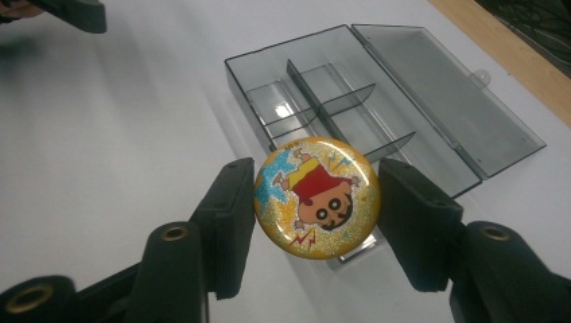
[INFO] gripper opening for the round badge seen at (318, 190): 3.7 centimeters
